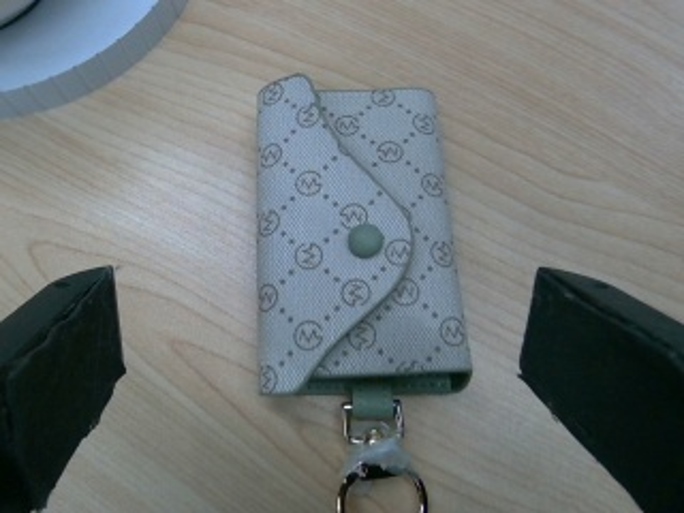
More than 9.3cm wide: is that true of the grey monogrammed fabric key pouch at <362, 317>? nope
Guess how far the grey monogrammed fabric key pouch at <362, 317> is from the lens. 13.5cm
